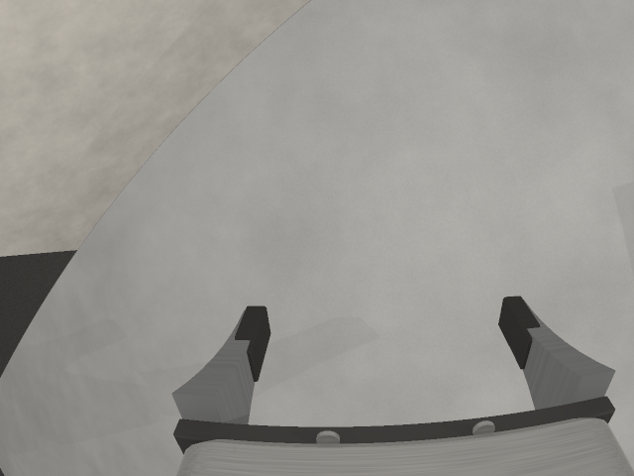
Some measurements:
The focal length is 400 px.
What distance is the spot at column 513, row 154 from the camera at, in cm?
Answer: I'd estimate 14.9 centimeters.
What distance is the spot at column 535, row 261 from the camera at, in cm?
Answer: I'd estimate 14.7 centimeters.
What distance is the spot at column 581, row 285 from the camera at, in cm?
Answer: I'd estimate 14.0 centimeters.
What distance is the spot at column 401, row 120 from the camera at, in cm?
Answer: I'd estimate 16.5 centimeters.
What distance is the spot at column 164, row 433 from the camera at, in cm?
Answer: I'd estimate 22.6 centimeters.
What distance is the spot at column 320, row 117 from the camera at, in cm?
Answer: I'd estimate 17.8 centimeters.
